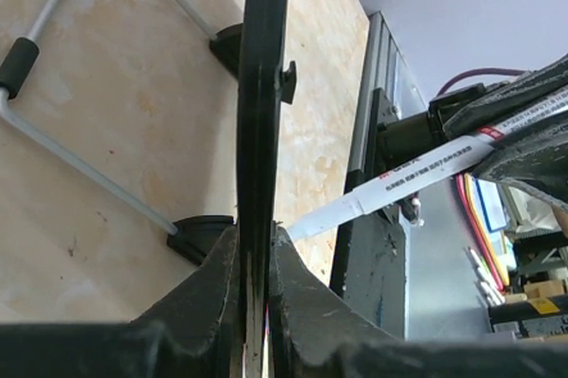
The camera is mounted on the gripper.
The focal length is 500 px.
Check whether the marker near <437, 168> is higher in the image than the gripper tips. Yes.
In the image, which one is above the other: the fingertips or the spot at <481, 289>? The fingertips appear above the spot at <481, 289> in the image.
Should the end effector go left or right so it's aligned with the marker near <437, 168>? For alignment with the marker near <437, 168>, the direction of travel is right.
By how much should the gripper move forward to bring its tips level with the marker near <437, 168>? The forward distance from the fingertips along the gripper's pointing direction to the marker near <437, 168> is 2.9 cm.
